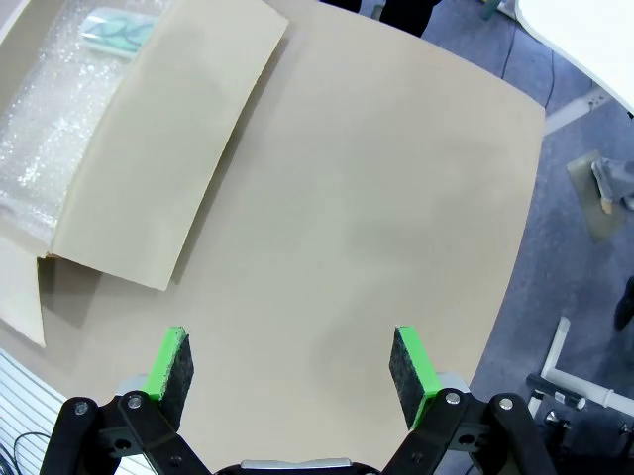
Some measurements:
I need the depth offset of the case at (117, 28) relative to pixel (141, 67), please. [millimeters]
64 mm
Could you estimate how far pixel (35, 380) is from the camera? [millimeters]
351 mm
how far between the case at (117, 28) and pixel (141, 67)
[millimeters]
153 mm
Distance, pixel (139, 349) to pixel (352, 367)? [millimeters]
241 mm
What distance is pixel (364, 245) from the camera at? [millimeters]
379 mm
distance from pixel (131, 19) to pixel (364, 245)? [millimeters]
408 mm
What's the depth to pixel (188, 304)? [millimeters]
367 mm
